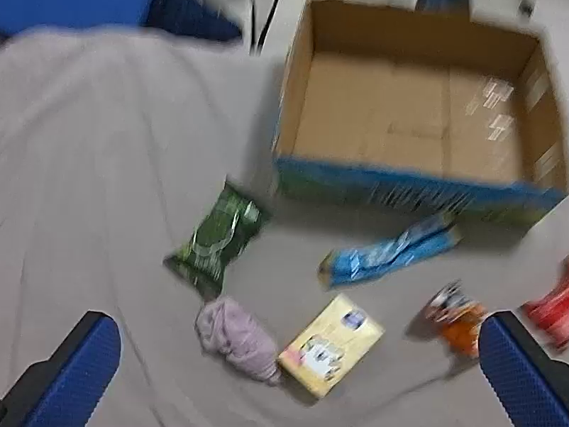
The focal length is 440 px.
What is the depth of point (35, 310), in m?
0.49
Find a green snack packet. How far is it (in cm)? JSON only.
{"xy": [233, 220], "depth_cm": 52.8}
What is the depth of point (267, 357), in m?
0.45
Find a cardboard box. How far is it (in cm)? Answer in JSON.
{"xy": [403, 109], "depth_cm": 63.6}
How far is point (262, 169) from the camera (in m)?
0.59
